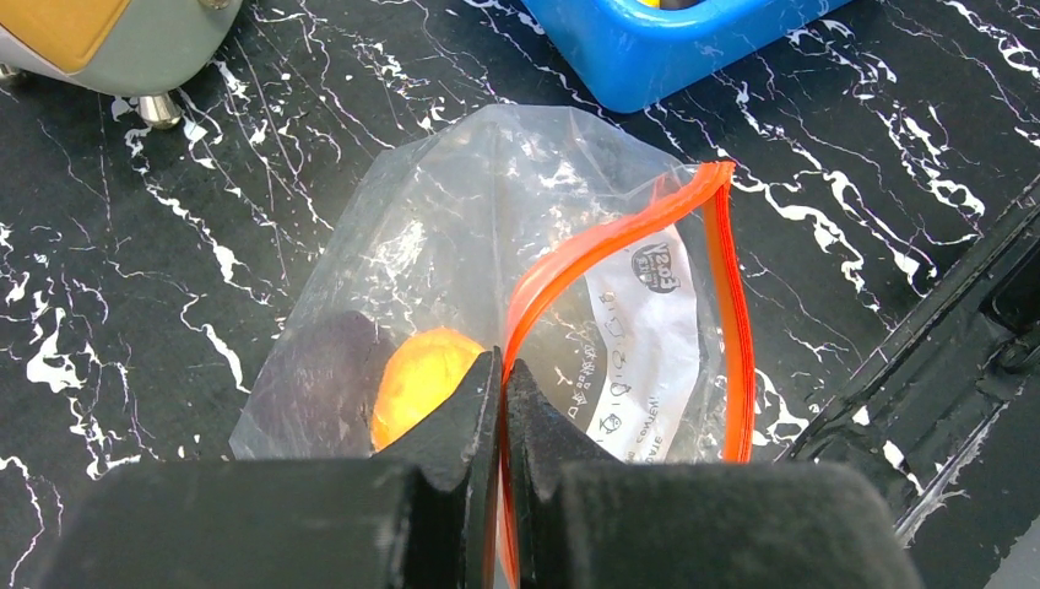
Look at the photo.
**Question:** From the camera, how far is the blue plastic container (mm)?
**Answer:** 317

